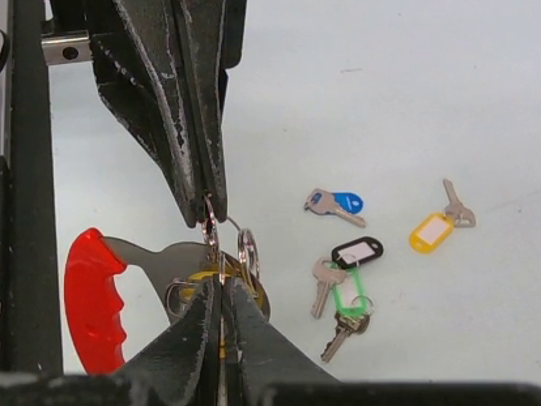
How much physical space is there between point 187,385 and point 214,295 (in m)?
0.052

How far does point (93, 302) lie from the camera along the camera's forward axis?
19.3cm

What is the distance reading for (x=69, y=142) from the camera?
44.6 cm

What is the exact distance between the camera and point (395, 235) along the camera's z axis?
0.428 m

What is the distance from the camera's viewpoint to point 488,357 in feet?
1.218

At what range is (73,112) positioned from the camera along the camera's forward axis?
1.537 ft

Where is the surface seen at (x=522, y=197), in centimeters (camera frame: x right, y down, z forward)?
(22.2, -0.4, 47.2)

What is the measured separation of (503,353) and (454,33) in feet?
1.280

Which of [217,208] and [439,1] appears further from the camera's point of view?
[439,1]

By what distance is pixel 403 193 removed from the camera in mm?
457

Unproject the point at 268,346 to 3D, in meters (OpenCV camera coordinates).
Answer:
(0.000, 0.026, 0.092)

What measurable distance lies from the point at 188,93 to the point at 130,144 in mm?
318

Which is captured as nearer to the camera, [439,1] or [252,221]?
[252,221]

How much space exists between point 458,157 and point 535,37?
0.244m

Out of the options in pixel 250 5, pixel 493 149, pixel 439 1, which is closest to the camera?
pixel 493 149

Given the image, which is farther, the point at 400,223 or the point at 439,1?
the point at 439,1

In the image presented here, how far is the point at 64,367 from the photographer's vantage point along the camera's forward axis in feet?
1.071

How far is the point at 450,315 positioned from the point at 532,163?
0.648 feet

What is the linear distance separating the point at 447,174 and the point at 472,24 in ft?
0.834

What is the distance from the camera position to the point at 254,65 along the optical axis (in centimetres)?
53.9

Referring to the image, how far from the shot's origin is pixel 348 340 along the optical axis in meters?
0.365

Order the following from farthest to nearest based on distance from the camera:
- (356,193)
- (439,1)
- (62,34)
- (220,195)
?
(439,1) → (356,193) → (62,34) → (220,195)

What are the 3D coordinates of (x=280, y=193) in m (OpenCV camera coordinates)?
(0.007, -0.007, 0.440)
